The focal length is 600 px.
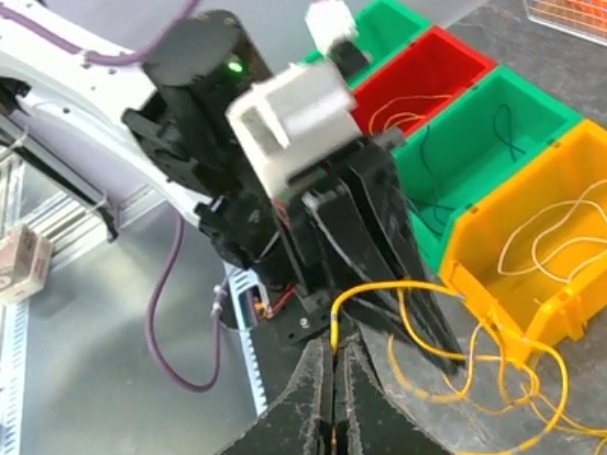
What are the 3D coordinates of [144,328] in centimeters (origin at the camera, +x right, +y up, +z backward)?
(-19.9, -12.8, -75.1)

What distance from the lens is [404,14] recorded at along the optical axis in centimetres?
71.6

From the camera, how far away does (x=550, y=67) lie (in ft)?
2.159

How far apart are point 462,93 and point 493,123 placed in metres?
0.052

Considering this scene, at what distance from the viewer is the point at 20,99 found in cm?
55.4

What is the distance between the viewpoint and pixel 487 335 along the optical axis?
0.513 meters

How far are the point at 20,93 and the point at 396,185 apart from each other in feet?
1.298

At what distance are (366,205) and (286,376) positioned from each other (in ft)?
0.669

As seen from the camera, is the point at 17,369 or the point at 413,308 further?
the point at 17,369

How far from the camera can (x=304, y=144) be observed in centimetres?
28.9

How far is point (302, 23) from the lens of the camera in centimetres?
82.3

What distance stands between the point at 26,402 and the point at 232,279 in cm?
33.8

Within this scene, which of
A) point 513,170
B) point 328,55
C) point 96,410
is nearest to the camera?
point 328,55

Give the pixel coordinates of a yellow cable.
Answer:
[392,284]

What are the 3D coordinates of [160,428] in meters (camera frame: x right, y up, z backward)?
(-0.158, -0.222, -0.646)

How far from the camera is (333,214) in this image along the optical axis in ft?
0.964

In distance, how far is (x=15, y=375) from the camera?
2.736ft

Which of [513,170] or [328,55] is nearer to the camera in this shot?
[328,55]
